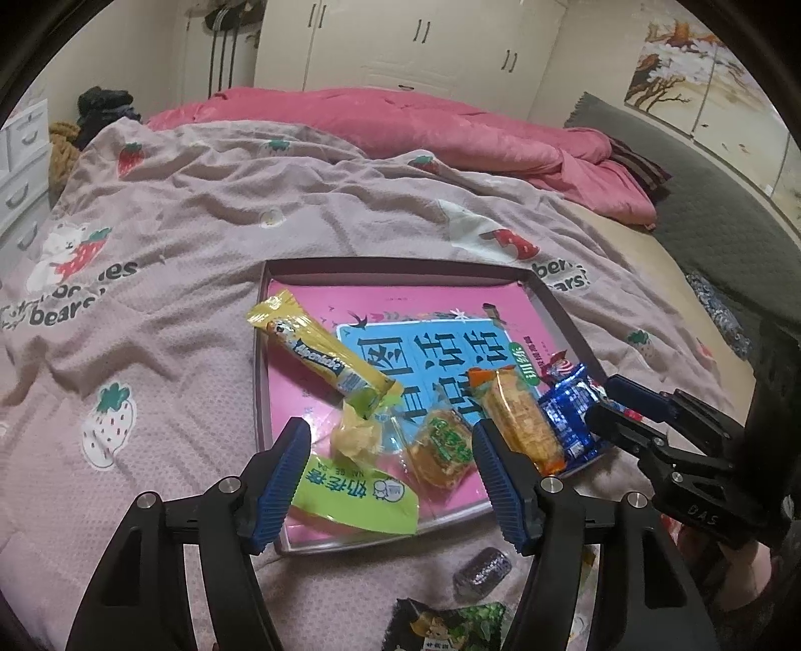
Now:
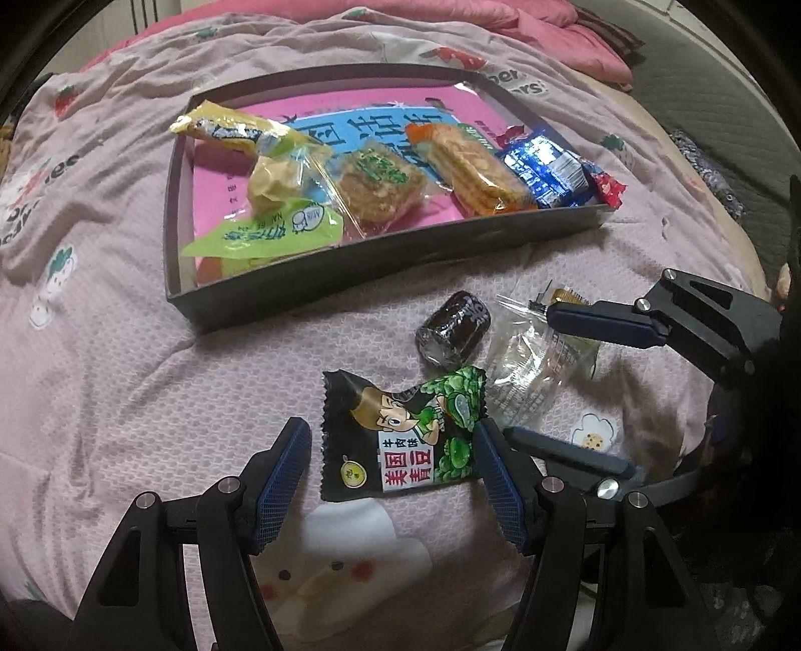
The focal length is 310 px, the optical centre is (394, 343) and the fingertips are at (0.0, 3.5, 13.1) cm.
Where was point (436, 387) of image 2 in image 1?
[470, 614]
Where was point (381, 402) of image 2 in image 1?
[431, 621]
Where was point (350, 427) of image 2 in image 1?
[405, 635]
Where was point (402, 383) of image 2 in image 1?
[439, 604]
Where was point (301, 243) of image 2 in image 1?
[383, 514]
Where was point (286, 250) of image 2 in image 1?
[370, 520]
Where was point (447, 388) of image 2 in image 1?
[477, 616]
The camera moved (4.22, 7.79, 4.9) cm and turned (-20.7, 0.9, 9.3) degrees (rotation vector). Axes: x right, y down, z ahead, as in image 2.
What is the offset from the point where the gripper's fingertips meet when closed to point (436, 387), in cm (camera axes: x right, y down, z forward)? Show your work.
Match in image 1: (470, 614)
Lens distortion: too large to triangulate
Depth ≈ 12.0 cm
Right of the camera = (x - centre x) * depth / focal length = (436 - 394) * 12.0 / 310 = 1.6 cm
Down from the camera = (y - centre y) * depth / focal length = (387 - 343) * 12.0 / 310 = 1.7 cm
Offset = (right, down, depth) - fingertips = (1.6, 1.7, 12.0) - (0.0, 3.5, 13.1) = (1.6, -1.8, -1.1) cm
Would the fingertips close on that exact spot? no
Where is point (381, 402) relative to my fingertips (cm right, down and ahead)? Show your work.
Match in image 1: (431, 621)
Lens distortion: too large to triangulate
Depth ≈ 11.3 cm
Right of the camera = (x - centre x) * depth / focal length = (381 - 394) * 11.3 / 310 = -0.5 cm
Down from the camera = (y - centre y) * depth / focal length = (402 - 343) * 11.3 / 310 = 2.2 cm
Offset = (right, down, depth) - fingertips = (-0.5, 2.2, 11.3) - (0.0, 3.5, 13.1) = (-0.5, -1.3, -1.8) cm
Would the fingertips close on that exact spot? maybe
